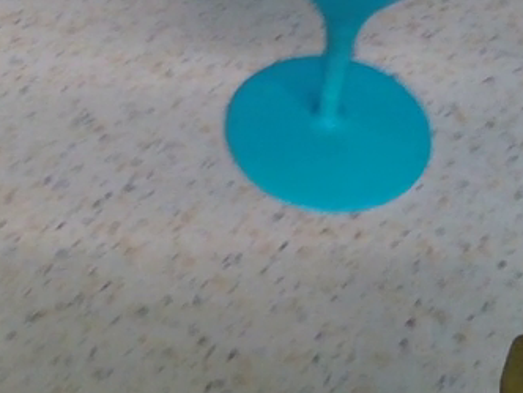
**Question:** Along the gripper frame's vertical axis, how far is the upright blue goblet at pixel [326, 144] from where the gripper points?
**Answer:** down 2.8 cm

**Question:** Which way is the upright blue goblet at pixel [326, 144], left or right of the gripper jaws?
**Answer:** right

